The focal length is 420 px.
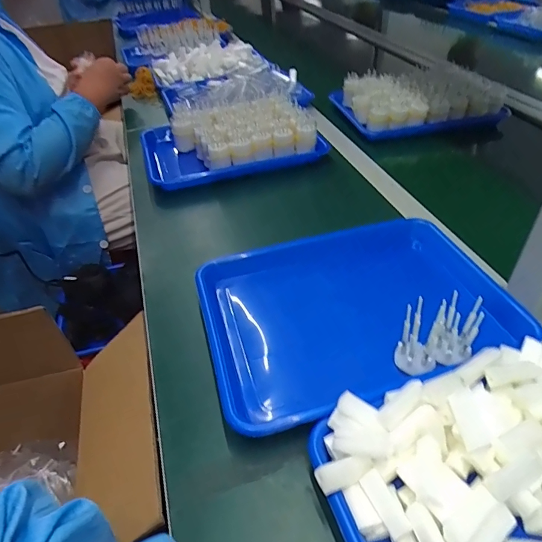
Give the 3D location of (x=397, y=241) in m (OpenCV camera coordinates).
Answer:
(0.172, -0.041, 0.569)

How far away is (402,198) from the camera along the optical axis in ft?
2.472

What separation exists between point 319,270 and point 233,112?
1.364 feet

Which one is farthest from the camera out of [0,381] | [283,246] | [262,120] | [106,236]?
[106,236]

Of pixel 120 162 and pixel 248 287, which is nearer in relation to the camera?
pixel 248 287

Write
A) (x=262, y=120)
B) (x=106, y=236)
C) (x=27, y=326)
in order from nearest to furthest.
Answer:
(x=27, y=326)
(x=262, y=120)
(x=106, y=236)

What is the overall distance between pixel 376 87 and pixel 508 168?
34.8cm

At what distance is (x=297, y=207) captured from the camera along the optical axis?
29.86 inches

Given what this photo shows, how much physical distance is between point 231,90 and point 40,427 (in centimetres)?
77.4

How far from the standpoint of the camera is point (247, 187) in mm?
745

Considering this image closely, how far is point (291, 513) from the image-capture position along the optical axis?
0.334 m

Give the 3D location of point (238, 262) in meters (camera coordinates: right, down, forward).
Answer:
(-0.042, -0.010, 0.537)

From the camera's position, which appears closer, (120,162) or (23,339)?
(23,339)

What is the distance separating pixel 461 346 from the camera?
415mm

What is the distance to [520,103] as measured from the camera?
85.6cm

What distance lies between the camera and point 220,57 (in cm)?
126.4

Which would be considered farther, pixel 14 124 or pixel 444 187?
pixel 444 187

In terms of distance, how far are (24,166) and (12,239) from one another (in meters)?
0.271

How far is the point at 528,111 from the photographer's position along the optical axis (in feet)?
2.831

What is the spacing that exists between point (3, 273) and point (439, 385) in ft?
3.872

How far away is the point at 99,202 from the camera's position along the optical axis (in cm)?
103.3

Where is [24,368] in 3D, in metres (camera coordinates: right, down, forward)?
(-0.411, 0.162, 0.693)
